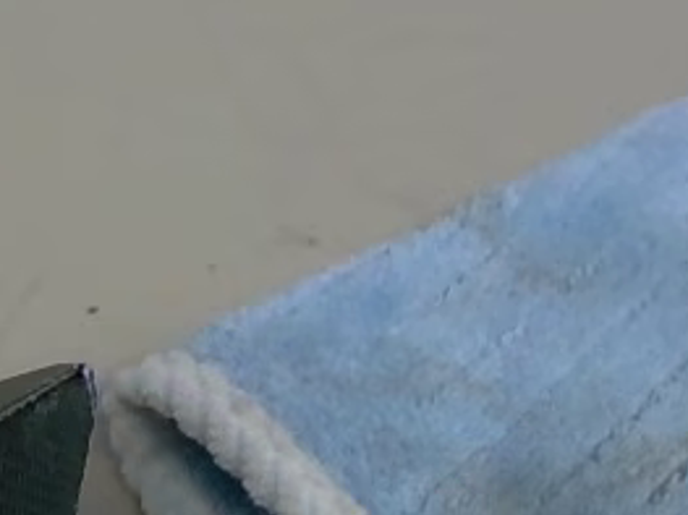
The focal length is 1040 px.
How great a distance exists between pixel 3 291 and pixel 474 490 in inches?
3.21

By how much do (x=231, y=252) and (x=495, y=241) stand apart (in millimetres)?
46

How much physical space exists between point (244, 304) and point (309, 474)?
3.9 cm

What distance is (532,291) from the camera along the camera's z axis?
0.17 meters

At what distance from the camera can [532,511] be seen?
13.8 centimetres

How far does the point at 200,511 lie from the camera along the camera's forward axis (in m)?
0.14

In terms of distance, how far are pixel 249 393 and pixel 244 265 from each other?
0.03 metres

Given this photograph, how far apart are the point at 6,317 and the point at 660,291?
10.8 cm

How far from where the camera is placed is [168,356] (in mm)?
151

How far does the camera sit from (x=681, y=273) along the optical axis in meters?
0.18

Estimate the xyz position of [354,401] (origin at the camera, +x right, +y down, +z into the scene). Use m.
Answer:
(0.002, 0.021, 0.151)

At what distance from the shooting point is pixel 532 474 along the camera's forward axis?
0.14 m

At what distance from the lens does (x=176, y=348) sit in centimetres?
15.6

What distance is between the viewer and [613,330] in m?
0.17

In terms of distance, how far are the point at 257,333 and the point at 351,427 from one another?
23 millimetres

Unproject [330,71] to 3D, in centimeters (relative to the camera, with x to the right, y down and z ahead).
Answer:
(-0.3, -3.8, 21.7)

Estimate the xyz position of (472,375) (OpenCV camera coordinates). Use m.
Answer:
(0.020, 0.018, 0.157)

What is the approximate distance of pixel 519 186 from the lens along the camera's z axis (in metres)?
0.19
